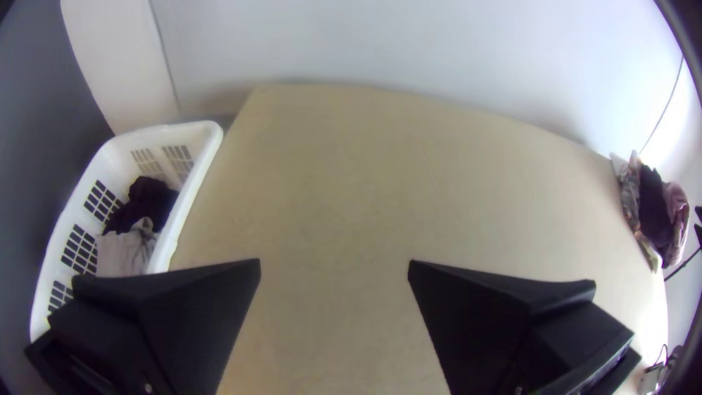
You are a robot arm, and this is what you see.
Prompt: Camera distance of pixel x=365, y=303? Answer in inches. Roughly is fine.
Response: 10 in, roughly.

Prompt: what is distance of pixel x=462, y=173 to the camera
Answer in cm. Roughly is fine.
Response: The camera is 35 cm from pixel x=462, y=173.

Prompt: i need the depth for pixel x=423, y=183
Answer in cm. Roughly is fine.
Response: 33 cm or so.

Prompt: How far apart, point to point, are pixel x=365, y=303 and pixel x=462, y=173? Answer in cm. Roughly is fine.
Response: I'd say 24 cm.

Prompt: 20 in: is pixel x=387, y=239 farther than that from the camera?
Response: no

